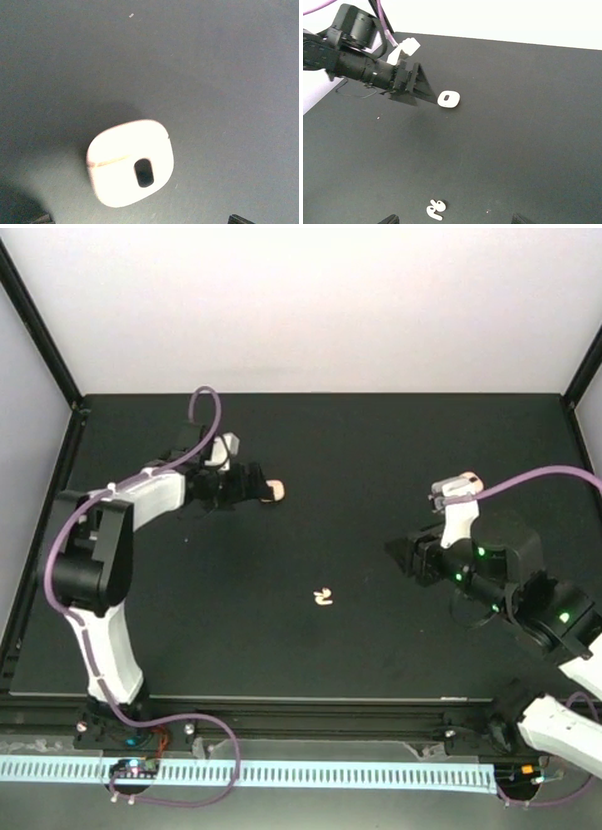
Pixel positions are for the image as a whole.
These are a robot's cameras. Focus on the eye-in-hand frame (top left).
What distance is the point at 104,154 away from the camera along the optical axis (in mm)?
106

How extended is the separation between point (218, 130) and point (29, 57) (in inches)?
6.12

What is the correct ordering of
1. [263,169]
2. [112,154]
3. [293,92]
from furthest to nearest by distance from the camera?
1. [293,92]
2. [263,169]
3. [112,154]

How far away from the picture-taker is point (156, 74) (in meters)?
0.151

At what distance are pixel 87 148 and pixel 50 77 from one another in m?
0.046

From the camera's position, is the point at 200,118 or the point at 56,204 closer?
the point at 56,204

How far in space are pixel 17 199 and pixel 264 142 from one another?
9.03 inches

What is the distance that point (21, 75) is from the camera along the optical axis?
0.337 ft

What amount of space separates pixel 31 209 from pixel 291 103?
0.976 ft

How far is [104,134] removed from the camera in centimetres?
11.2

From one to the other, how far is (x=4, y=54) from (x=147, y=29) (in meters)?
0.093

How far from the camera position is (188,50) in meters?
0.171

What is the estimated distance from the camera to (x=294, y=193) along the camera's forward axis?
255mm

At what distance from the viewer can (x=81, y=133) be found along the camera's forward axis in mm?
118

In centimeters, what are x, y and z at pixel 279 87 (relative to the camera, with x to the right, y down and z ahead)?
(15.5, -2.9, 25.0)

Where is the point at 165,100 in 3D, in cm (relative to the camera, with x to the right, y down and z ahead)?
(1.2, -0.9, 15.4)

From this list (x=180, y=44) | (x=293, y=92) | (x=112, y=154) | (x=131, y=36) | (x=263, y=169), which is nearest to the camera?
(x=112, y=154)

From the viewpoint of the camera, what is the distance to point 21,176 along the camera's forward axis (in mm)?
100

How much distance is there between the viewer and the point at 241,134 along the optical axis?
0.666ft

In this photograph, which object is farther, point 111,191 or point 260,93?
point 260,93

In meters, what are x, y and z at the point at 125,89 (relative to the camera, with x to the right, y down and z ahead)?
(-0.016, -0.015, 0.136)

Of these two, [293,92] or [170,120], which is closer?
[170,120]

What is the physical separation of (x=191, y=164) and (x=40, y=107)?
11.7 cm
